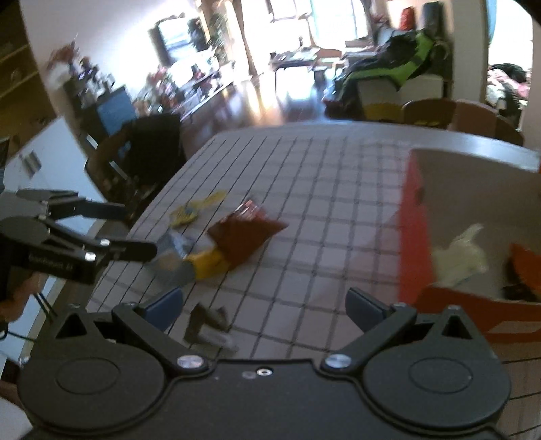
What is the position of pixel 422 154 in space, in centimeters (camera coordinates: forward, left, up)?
(26.7, -20.2, 9.8)

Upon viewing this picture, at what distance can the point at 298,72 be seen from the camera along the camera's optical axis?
3.300 m

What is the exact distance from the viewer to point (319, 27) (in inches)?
127.47

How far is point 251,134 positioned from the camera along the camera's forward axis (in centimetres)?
61.1

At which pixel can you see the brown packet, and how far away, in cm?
(243, 237), 32.7 cm

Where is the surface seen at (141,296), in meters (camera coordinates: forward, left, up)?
(0.333, 0.184, -0.098)

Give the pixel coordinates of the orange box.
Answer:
[426, 217]

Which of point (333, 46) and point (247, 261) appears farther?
point (333, 46)

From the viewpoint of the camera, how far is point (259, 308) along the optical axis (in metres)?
0.289

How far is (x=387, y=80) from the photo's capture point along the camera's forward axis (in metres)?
1.345

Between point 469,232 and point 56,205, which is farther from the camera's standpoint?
point 469,232

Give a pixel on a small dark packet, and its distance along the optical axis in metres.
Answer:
(206, 325), 0.254 metres

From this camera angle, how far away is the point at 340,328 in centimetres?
25.1

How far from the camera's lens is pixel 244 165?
0.513 m

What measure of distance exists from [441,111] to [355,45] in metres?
3.985

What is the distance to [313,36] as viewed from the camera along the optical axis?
3.372 metres

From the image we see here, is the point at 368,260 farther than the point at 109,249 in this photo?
Yes

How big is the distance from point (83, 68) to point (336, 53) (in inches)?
149.58

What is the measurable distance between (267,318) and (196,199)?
28.0 centimetres

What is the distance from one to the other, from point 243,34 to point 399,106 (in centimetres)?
352.6
